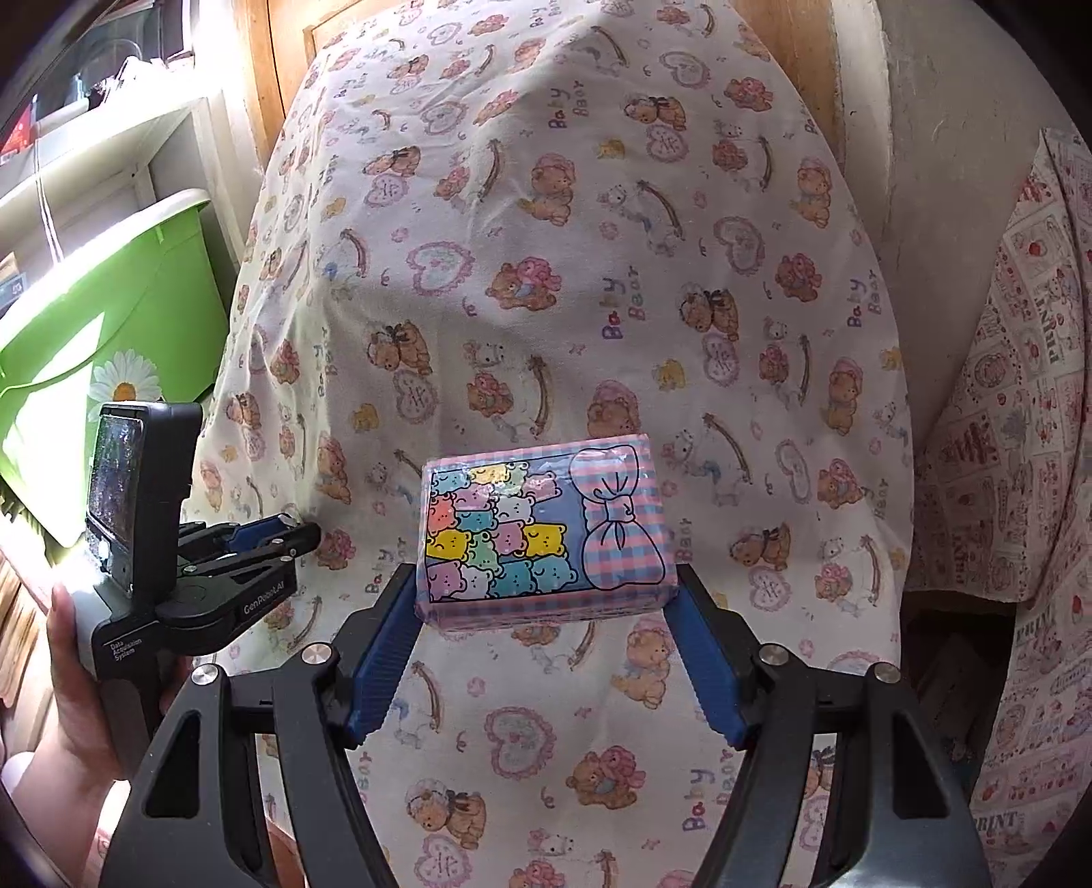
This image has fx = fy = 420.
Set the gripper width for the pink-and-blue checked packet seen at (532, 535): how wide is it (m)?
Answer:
0.068 metres or so.
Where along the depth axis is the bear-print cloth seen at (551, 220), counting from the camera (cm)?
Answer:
18.3 centimetres, roughly.
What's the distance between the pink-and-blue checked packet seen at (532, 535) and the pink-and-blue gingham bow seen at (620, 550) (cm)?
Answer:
Around 2.4 centimetres.
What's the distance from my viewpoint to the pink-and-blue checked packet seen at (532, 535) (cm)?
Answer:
Looks like 11.1 centimetres.
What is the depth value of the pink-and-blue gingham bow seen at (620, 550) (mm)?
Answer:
Depth: 107 millimetres.
